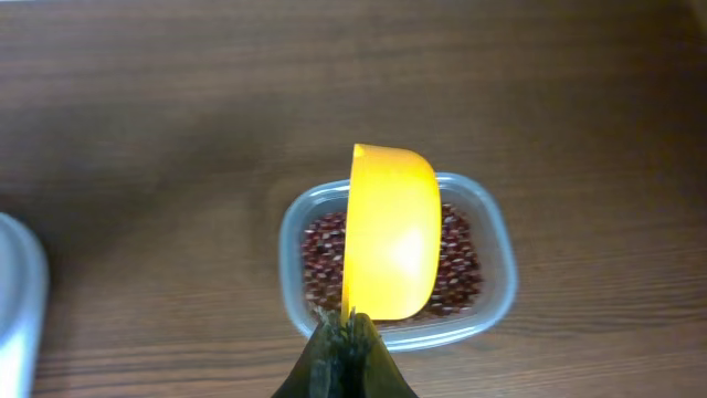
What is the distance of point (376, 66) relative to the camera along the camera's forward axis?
0.40 m

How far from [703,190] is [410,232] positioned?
16.94 inches

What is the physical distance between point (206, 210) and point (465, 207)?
22.9cm

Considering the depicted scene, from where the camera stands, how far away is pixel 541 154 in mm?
373

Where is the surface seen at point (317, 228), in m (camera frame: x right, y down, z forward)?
(-0.026, 0.023, 0.280)

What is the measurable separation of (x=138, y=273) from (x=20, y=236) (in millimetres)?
93

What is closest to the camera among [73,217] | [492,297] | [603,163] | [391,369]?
[391,369]

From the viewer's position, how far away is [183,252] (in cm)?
31.5

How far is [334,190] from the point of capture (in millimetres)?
264

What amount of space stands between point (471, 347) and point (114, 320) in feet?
0.97

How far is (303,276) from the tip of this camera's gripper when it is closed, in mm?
172

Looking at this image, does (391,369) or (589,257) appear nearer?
(391,369)

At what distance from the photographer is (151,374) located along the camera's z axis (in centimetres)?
27.8

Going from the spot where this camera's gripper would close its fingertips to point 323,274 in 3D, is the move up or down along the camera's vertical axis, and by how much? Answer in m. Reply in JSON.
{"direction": "down", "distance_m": 0.022}

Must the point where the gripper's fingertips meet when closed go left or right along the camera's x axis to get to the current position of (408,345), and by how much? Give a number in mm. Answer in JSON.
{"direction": "right", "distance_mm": 37}

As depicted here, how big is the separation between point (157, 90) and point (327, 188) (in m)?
0.24

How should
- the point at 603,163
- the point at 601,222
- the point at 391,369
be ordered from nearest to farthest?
the point at 391,369
the point at 601,222
the point at 603,163

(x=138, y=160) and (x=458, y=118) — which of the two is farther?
(x=458, y=118)

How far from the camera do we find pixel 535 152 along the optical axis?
37.4cm

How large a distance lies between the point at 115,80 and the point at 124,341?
0.871ft

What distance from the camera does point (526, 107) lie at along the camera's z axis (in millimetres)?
394

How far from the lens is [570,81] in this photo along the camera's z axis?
1.351ft

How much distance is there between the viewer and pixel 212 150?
0.35 meters

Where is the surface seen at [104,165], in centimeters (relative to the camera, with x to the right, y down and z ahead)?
(-23.6, -3.2, 34.1)

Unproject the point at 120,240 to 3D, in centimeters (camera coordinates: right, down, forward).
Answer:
(-20.3, 3.7, 31.5)

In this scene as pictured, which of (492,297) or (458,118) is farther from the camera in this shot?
(458,118)

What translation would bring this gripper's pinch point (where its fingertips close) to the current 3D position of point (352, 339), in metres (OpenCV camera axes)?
(0.001, -0.005, -0.018)
